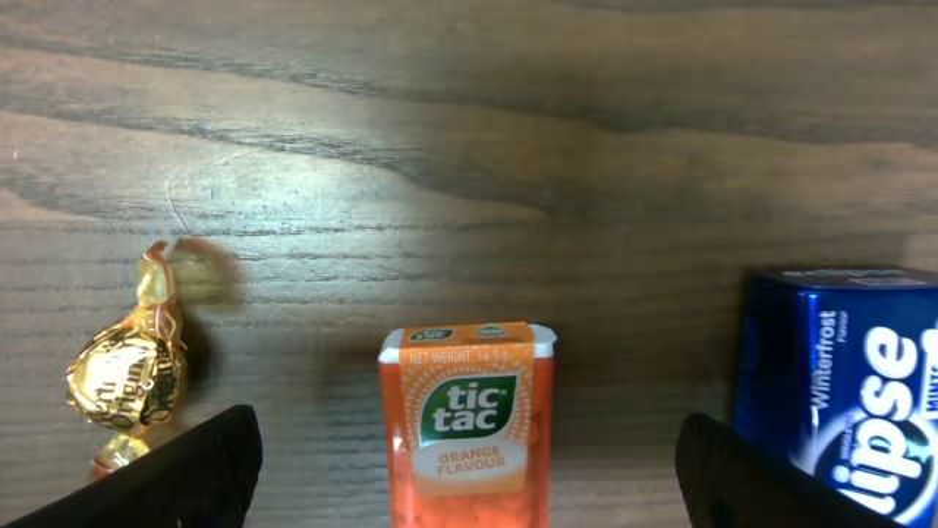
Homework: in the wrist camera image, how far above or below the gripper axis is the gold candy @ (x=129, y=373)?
Up by 0.8 centimetres.

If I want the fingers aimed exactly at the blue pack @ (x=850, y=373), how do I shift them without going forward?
Right by 8.1 centimetres, then up by 1.1 centimetres.

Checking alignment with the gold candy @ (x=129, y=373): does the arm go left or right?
Left.

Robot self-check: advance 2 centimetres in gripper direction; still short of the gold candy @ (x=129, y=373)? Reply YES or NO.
NO.

